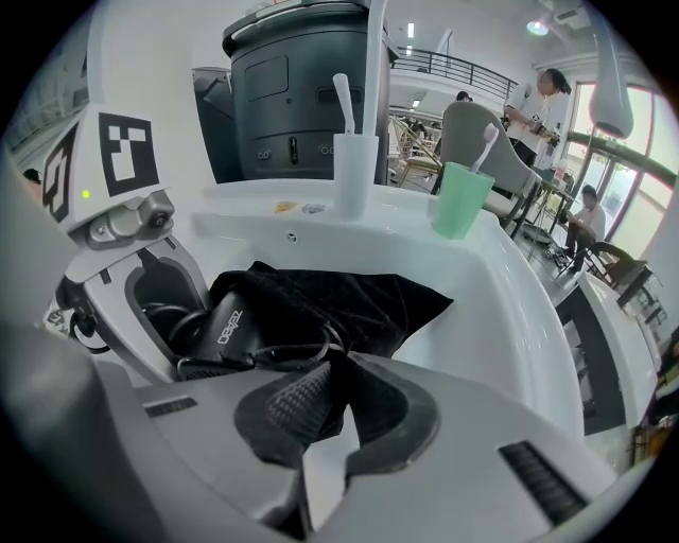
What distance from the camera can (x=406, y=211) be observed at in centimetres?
24.5

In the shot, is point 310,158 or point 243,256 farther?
point 310,158

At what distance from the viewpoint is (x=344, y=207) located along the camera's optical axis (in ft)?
0.714

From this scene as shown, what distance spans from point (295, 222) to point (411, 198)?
195 mm

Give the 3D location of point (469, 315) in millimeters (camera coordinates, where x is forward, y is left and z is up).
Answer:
(168, -162, -55)

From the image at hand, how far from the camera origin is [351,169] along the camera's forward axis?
0.576ft

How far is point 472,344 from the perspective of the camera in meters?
0.146

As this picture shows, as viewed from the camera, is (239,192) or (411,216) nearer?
(411,216)

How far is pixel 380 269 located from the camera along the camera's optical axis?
0.799 feet

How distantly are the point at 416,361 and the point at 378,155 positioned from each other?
1.819 ft

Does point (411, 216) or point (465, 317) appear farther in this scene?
point (411, 216)

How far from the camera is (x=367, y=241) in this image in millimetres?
224

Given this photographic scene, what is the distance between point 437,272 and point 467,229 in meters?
0.074

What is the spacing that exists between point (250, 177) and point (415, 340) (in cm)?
71.2

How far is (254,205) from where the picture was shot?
27.7 cm

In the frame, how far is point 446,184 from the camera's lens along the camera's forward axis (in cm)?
16.6

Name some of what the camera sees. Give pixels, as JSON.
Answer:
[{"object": "bag", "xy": [350, 302]}]

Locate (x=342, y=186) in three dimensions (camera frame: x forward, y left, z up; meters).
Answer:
(0.198, 0.000, 0.115)
